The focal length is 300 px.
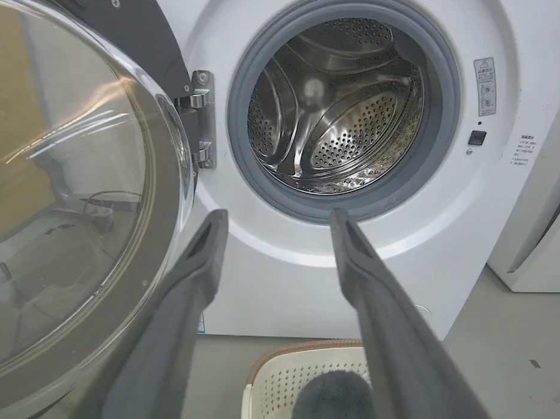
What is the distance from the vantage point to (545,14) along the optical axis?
33.2cm

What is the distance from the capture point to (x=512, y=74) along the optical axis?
0.377m

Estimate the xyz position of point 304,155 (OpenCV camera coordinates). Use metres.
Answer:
(0.069, -0.155, 0.839)

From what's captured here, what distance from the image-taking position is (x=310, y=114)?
0.781 m

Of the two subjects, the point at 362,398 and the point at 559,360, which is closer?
the point at 362,398

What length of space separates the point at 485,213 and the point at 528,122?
0.504ft

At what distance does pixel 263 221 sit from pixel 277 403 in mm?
315

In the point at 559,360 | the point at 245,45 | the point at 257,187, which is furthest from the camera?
the point at 559,360

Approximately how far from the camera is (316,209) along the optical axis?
50.0 cm

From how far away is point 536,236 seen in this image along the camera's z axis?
745 mm

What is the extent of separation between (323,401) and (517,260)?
718mm

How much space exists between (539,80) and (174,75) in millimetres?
474

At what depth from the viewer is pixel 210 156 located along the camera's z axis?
44.6 centimetres

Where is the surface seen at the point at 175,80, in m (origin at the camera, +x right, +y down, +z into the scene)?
(-0.120, -0.148, 0.332)

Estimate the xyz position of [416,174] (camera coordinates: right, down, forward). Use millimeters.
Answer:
(217, -55, 463)

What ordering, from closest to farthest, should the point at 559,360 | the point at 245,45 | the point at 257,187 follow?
1. the point at 245,45
2. the point at 257,187
3. the point at 559,360

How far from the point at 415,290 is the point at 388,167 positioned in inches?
9.70

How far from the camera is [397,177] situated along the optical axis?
487 millimetres

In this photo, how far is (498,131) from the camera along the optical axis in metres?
0.420

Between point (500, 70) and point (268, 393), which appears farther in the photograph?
point (268, 393)

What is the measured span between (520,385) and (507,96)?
23.39 inches

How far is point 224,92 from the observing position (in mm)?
404
